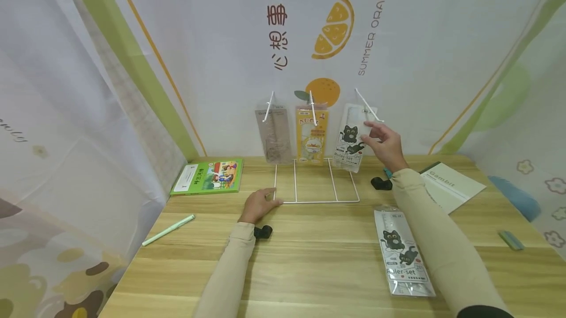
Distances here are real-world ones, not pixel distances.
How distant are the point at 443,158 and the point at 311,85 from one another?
0.544 m

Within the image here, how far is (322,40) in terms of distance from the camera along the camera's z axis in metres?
0.470

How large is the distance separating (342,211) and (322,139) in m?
0.234

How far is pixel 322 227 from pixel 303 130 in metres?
0.295

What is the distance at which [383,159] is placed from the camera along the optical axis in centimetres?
49.1

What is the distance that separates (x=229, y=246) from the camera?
454mm

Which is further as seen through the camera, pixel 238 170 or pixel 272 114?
pixel 238 170

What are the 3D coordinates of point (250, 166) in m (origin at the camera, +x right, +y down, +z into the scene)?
(-0.123, 0.029, 0.759)

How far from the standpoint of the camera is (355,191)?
0.637m

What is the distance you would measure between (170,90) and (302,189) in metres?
0.485

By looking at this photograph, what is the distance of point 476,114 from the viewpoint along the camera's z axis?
579 mm

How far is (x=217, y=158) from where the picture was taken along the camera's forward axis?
2.570 feet

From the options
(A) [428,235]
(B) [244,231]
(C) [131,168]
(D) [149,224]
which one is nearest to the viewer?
(A) [428,235]

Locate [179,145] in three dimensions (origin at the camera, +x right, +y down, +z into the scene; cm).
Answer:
(-35.1, -5.3, 69.6)

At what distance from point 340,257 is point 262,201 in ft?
0.796

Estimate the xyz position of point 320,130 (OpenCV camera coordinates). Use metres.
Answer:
(0.101, -0.086, 0.559)

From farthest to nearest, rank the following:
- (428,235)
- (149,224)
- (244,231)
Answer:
(149,224)
(244,231)
(428,235)

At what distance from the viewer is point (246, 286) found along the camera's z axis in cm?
45.5

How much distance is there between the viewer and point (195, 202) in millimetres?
638

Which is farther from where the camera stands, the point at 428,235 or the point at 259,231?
the point at 259,231

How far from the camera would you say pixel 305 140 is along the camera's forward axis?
595mm

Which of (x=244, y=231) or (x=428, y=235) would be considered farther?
(x=244, y=231)

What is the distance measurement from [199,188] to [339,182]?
1.482ft
